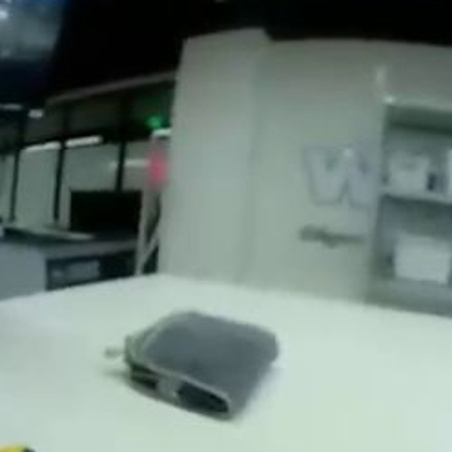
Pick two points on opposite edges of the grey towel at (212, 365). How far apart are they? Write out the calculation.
Actual size ≈ 18.3 cm
Edges: (126, 346), (262, 376)
Apparent size = √((262 - 126)² + (376 - 346)²) = 139 px
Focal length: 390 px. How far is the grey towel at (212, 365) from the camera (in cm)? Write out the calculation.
Distance = focal length · actual size / apparent size = 390 · 18.3 / 139 = 51.3 cm
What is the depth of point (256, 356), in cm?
51.8
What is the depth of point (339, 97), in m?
2.71
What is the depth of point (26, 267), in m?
2.32
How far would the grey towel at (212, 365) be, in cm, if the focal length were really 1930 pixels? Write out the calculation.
Distance = focal length · actual size / apparent size = 1930 · 18.3 / 139 = 254.1 cm
